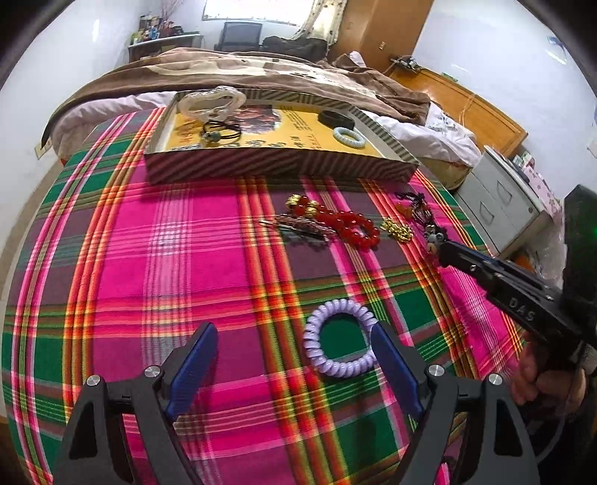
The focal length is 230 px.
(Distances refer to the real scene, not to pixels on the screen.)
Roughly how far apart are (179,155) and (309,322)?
0.559 ft

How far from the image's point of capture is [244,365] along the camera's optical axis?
11.7 cm

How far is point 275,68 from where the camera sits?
0.920 meters

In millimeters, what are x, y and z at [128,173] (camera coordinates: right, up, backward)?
(-178, 93, -183)

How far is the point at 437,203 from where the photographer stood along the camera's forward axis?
0.281 meters

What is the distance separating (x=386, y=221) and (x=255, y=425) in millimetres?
209

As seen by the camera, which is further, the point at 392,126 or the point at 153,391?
the point at 392,126

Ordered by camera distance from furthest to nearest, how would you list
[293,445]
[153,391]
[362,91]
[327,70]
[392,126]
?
1. [327,70]
2. [362,91]
3. [392,126]
4. [293,445]
5. [153,391]

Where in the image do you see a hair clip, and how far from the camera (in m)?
(299, 228), 0.177 m

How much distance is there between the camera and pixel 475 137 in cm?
91.2

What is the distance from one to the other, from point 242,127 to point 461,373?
370 millimetres

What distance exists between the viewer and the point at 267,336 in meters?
0.131

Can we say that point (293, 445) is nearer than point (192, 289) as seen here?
Yes

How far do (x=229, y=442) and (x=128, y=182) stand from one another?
0.236 metres

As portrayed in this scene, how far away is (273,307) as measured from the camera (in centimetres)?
14.2

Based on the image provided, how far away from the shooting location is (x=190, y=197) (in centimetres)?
18.1

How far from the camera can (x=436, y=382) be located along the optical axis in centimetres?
6.1

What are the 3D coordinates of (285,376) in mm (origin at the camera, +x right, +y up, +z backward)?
(-6, -66, -119)

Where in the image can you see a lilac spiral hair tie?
(340, 343)
